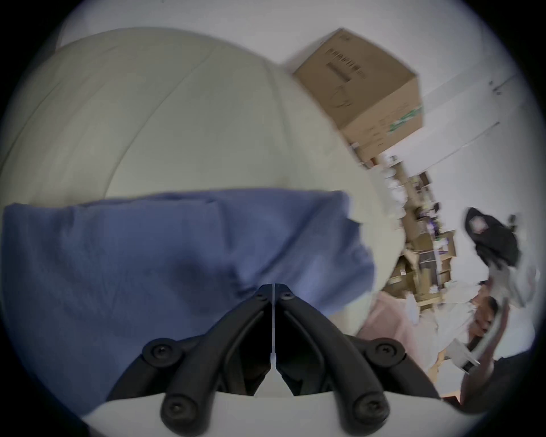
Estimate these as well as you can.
Which one is more distant from the lens: pixel (285, 101) or pixel (169, 299)? Format: JSON
Answer: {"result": "pixel (285, 101)"}
Give the depth of pixel (319, 102) relative to the camera. Measure in mm. Format: JSON
Answer: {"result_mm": 675}
Out of pixel (206, 117) and pixel (172, 321), which is closer in? Format: JSON
Answer: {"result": "pixel (172, 321)"}
Checking: how far is pixel (340, 145) from my camera right now? Measure in mm. Format: JSON
Answer: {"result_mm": 531}
How far off is pixel (285, 101) from pixel (340, 145)? Measure in mm. Format: JSON
Answer: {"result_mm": 279}
Length of the straight line joining pixel (206, 117) and pixel (169, 299)? Measure in mm. Format: JSON
Answer: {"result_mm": 199}
